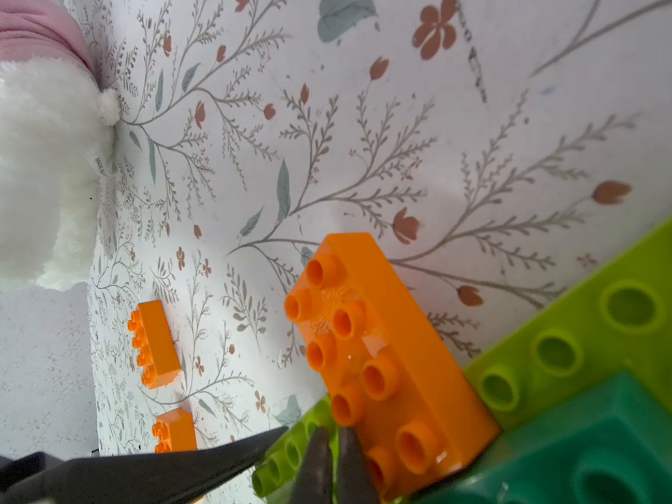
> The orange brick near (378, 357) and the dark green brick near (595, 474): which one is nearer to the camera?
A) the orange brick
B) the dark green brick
B
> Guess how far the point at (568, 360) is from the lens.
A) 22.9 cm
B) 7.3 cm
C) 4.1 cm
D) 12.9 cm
B
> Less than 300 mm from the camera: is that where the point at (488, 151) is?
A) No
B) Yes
B
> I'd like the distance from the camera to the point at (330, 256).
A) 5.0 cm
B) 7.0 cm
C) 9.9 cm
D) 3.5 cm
C
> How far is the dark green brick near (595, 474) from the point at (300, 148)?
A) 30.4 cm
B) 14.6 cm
B
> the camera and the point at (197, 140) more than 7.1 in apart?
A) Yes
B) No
A
